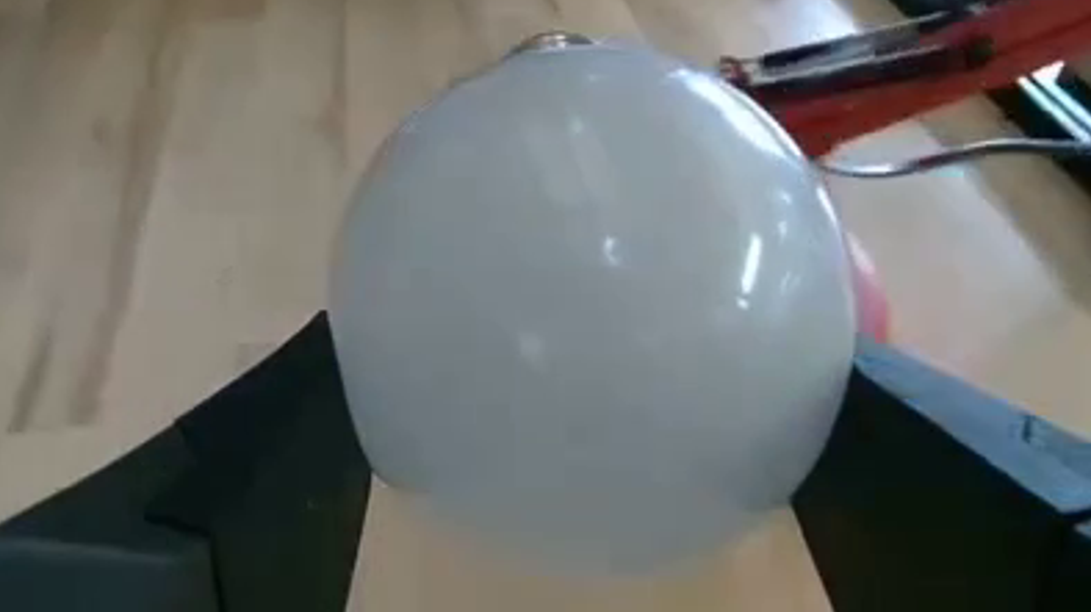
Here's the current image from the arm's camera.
(1) Does the white lightbulb fit in 30 millimetres of space side to side? (Y/N)
Solution: N.
(2) Compute the depth of the white lightbulb in camera coordinates. (in mm)
Solution: 78
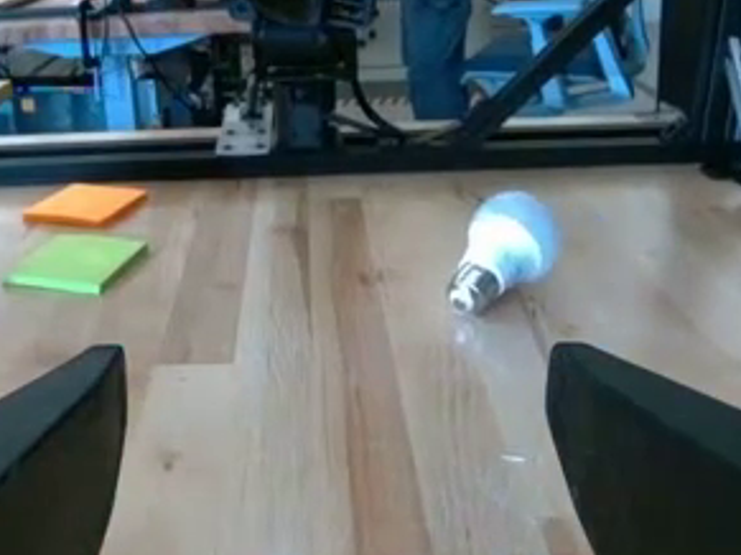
(3) Compute the depth of the white lightbulb in camera coordinates. (in mm)
Solution: 493
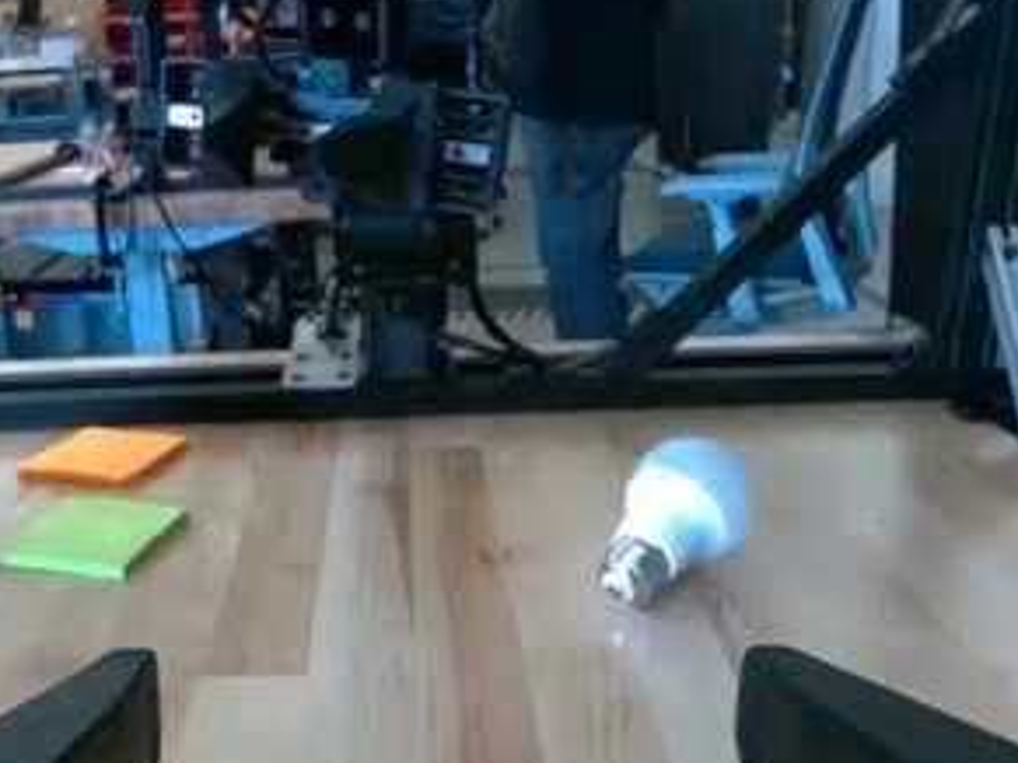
(4) Compute the depth of the white lightbulb in camera coordinates. (in mm)
Solution: 490
